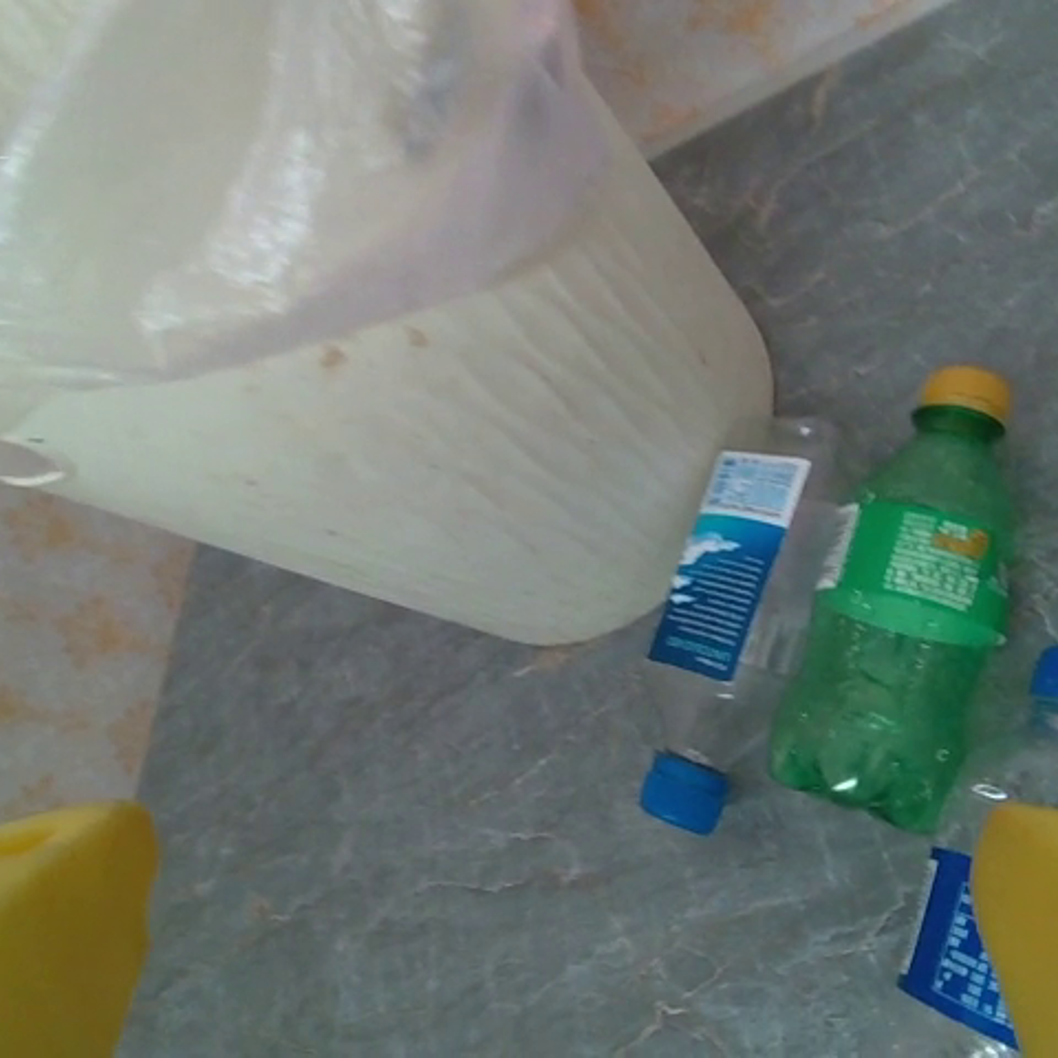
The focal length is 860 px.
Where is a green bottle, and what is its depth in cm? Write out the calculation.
Position in the image: (887, 640)
Opposite edges: (845, 805), (992, 373)
Span in pixels = √((992 − 845)² + (805 − 373)²) = 456 px
Actual span ≈ 15.8 cm
Distance from the camera = focal length × actual span / span in pixels = 860 × 15.8 / 456 = 29.8 cm
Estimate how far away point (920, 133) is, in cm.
41.2
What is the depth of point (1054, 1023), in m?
0.080
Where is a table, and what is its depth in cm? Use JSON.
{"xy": [402, 882], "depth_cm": 43.5}
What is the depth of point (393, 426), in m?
0.257
